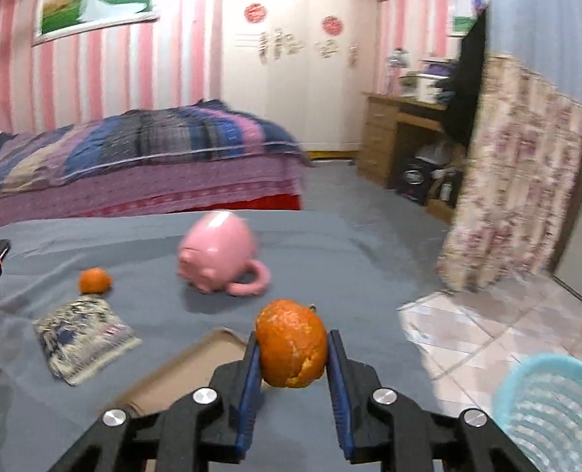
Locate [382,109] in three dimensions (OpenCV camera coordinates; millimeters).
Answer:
(712, -1010, 2171)

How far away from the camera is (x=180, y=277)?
0.349m

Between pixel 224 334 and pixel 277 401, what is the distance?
0.277ft

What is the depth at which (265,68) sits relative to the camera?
2.386 m

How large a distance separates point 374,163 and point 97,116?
267.2 centimetres

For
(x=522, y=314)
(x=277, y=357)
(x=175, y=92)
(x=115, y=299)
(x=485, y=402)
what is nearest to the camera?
(x=277, y=357)

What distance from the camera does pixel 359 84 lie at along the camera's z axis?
9.176 ft

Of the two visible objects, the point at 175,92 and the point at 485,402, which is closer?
the point at 485,402

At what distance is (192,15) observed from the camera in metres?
2.348

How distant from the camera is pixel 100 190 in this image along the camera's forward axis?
3.360 feet

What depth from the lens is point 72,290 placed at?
311 millimetres

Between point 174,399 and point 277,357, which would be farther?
point 174,399

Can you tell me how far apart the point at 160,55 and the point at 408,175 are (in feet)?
8.412

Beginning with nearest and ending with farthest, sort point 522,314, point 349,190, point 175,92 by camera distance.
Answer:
point 522,314 → point 349,190 → point 175,92

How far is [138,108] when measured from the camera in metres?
2.585

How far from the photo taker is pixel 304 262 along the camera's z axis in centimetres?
38.9

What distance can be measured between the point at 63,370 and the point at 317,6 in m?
3.111

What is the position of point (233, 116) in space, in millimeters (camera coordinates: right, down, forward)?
(-294, -615, 1460)

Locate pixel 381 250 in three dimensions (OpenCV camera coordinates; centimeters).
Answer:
(44.6, 6.9, 145.0)

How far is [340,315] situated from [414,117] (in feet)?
6.645

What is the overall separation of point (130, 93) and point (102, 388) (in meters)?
3.110

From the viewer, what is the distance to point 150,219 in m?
0.466
